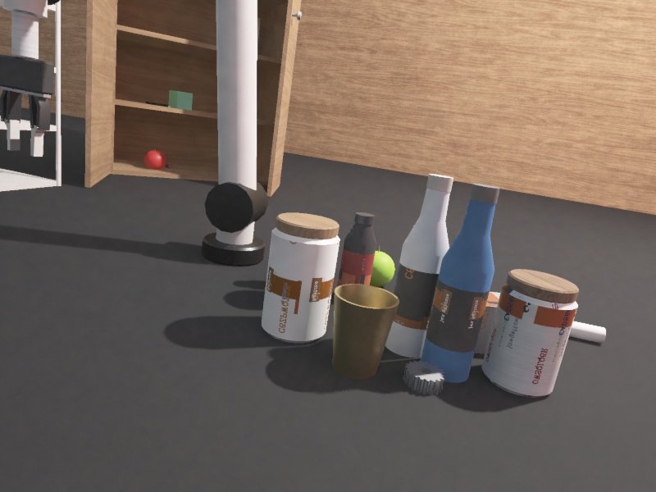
> distance from camera to the bottle seen at (358, 252) in mm?
719 mm
> please estimate depth for the jar seen at (300, 277)
I need it in mm.
559 mm
> Could you check if the spot at pixel (492, 356) is closer to the camera than 900 mm? Yes or no?
yes
> For this image, determine the depth of the spot at pixel (235, 135). I need it in mm.
806 mm
> please estimate depth for the spot at pixel (129, 220)
I need it in mm.
1042 mm
> What's the camera's distance to the spot at pixel (472, 430) in mm?
462 mm
> how far the jar seen at (300, 277) from the bottle seen at (358, 252)
I need it in mm.
181 mm
